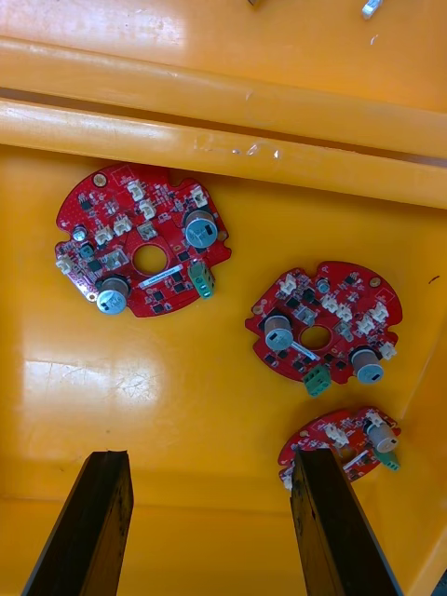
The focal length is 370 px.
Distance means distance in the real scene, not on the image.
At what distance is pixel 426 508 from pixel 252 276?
0.20 meters

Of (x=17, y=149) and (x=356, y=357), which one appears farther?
(x=356, y=357)

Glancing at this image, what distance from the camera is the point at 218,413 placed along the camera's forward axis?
0.26 metres

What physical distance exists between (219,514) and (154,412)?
0.383 ft

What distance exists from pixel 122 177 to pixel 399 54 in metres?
0.15

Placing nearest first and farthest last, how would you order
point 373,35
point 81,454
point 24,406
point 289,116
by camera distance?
point 289,116 < point 373,35 < point 24,406 < point 81,454

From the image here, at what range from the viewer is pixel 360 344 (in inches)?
9.03

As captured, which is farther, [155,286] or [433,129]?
[155,286]

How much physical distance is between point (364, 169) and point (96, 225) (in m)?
0.13

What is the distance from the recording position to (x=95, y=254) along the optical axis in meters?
0.20

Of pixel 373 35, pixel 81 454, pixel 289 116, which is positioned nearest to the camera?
pixel 289 116

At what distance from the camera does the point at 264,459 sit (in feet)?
0.92

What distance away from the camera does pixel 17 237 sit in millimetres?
205

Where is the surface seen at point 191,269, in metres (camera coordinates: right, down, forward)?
(-0.013, -0.011, 0.211)

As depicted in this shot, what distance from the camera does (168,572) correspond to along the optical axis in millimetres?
265

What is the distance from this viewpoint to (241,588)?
10.40 inches

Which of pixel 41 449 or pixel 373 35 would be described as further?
pixel 41 449

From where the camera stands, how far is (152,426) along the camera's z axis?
26.4 cm

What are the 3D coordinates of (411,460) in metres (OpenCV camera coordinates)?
(0.141, 0.123, 0.259)

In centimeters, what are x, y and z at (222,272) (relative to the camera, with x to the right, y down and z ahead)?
(0.4, -1.0, 21.8)

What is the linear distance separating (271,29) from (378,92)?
62 mm

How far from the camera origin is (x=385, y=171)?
0.447 ft

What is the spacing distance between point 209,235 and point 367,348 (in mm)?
126
